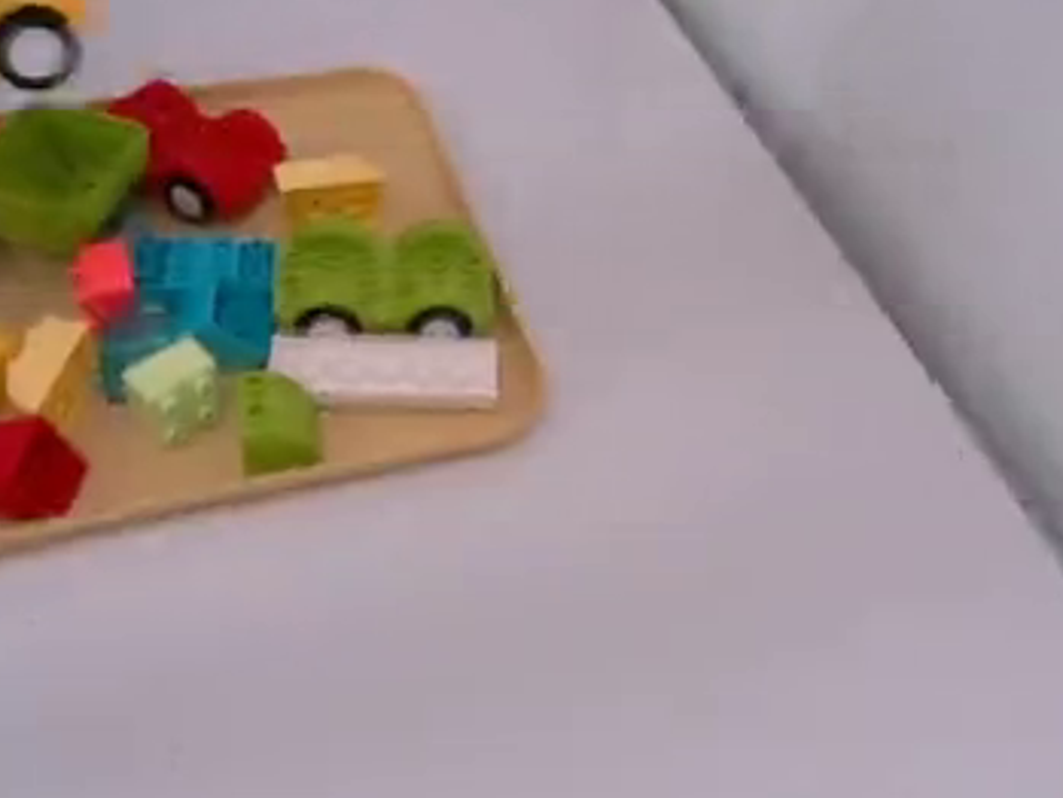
the small yellow block at (53, 370) width estimate - 0.029 meters
camera-to-small yellow block at (53, 370) distance - 0.467 meters
